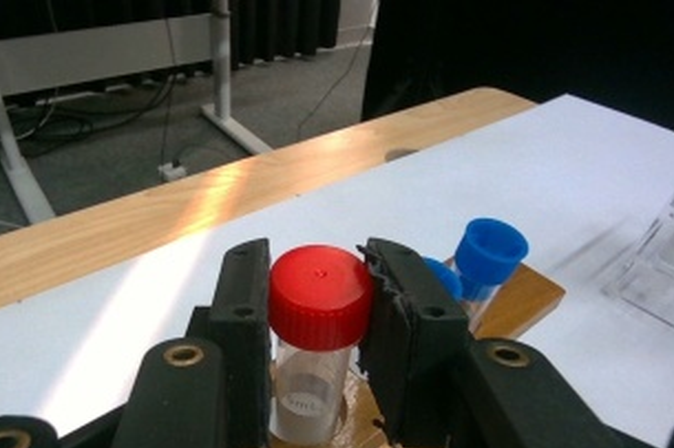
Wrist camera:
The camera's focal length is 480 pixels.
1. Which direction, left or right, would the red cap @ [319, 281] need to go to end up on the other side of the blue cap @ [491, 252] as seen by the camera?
right
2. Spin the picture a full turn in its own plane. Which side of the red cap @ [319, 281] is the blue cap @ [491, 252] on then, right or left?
right
